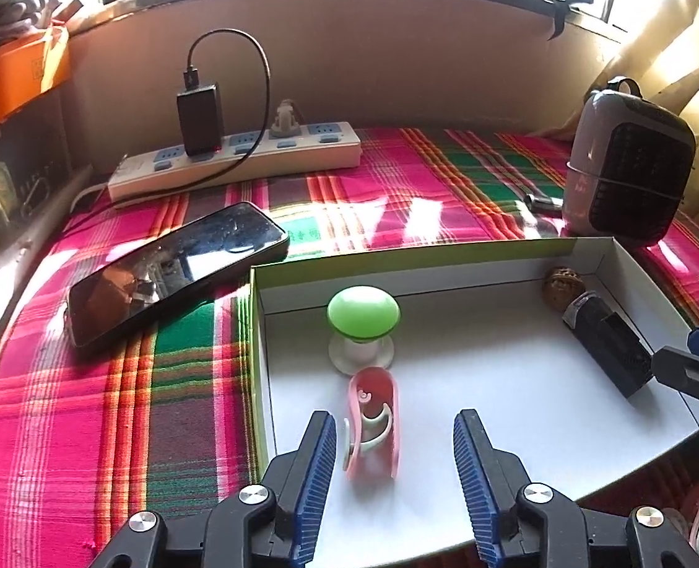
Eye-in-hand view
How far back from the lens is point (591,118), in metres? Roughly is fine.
It's about 0.23 m away.
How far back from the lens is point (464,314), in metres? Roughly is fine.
It's about 0.21 m away.
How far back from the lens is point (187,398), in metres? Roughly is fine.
It's about 0.18 m away.
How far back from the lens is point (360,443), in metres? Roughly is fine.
It's about 0.14 m away.
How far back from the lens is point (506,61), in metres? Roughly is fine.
It's about 0.45 m away.
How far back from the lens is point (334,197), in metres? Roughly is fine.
It's about 0.32 m away.
